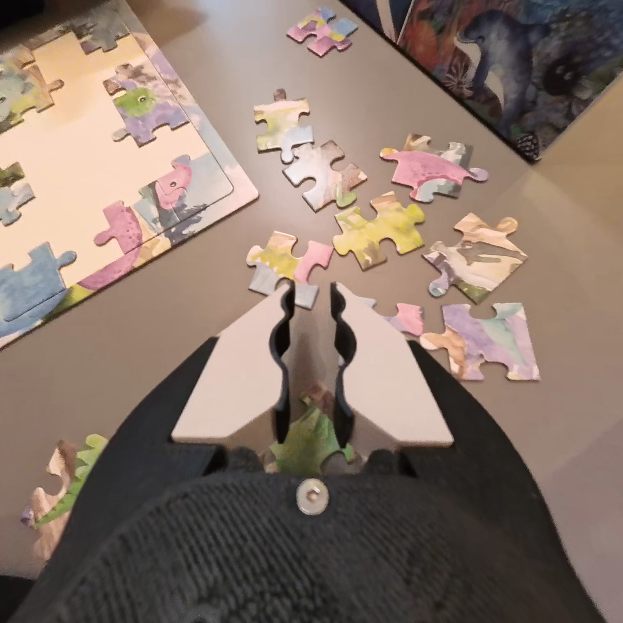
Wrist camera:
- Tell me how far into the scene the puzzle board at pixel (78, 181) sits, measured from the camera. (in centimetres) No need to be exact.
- 22 centimetres
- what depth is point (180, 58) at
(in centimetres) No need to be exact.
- 25 centimetres
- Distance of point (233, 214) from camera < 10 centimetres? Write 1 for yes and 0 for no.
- 0
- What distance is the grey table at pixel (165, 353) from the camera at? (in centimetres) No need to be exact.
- 18 centimetres
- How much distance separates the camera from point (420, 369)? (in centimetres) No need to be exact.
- 8 centimetres
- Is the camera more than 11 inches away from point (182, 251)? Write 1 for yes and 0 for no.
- 0
